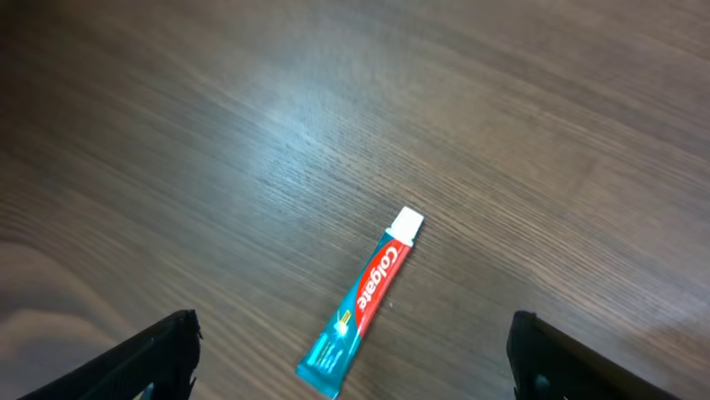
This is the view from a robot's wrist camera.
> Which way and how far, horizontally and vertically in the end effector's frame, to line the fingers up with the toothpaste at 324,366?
left: 0.021 metres / down: 0.144 metres
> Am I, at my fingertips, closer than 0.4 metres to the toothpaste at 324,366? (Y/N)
Y
